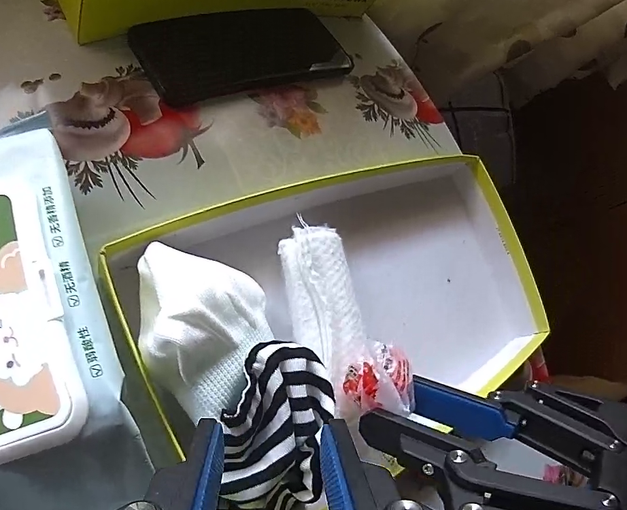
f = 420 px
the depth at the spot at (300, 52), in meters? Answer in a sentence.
Along the camera's viewing axis, the spot at (300, 52) is 0.30 meters out.
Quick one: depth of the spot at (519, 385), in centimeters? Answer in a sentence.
Seen from the camera, the spot at (519, 385) lies at a depth of 31 centimeters.
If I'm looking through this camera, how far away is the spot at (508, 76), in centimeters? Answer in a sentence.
The spot at (508, 76) lies at roughly 74 centimeters from the camera.
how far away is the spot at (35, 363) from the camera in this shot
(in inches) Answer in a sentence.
The distance between the lens and the spot at (35, 363) is 4 inches.
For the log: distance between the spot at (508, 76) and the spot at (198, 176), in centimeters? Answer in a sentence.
As the crow flies, the spot at (508, 76) to the spot at (198, 176) is 77 centimeters.
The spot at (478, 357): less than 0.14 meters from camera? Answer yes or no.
no
